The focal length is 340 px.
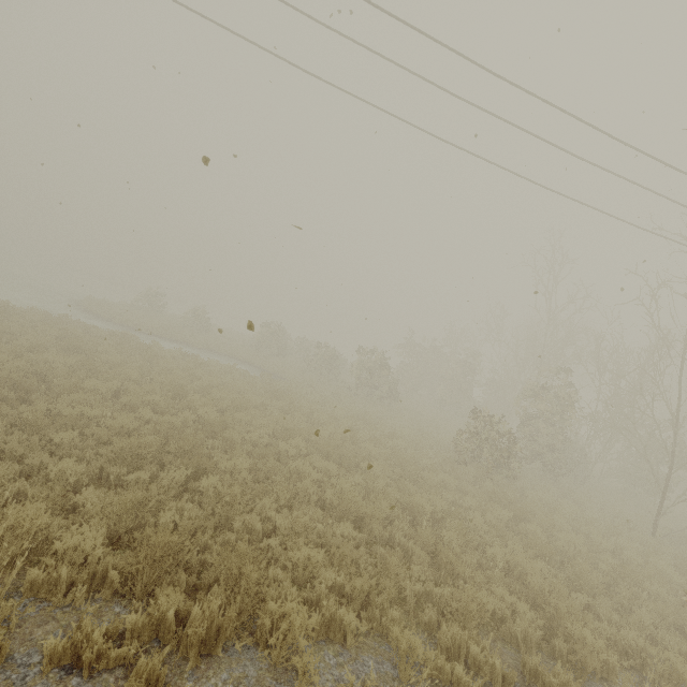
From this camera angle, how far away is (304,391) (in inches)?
696

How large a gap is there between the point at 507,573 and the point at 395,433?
26.4 feet

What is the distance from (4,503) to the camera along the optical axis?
5.14 meters

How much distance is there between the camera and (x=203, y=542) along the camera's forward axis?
525 cm

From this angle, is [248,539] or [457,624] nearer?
[457,624]

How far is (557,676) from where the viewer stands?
181 inches

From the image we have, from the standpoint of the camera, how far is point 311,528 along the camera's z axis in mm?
6094

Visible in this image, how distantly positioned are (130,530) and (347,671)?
3.67 metres

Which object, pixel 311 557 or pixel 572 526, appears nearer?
pixel 311 557

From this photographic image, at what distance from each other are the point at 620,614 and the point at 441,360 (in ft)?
87.3

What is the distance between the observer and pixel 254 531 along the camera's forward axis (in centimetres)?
596

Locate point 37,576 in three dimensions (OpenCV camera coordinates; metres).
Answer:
(-3.44, 2.62, 3.86)

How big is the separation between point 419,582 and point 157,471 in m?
5.47

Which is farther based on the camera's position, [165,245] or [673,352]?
[165,245]

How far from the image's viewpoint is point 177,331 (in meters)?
24.9

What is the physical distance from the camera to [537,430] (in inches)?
635

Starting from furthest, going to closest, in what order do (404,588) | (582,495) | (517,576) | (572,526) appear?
(582,495) > (572,526) > (517,576) > (404,588)

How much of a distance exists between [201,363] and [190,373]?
99cm

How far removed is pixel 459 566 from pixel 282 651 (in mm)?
3639

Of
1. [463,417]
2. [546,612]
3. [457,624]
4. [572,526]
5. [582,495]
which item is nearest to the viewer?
[457,624]

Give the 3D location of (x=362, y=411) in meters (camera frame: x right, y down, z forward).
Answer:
(0.93, 3.39, 17.08)

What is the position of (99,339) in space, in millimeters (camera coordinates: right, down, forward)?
(-11064, -170, 15562)

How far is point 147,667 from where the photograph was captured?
324 centimetres
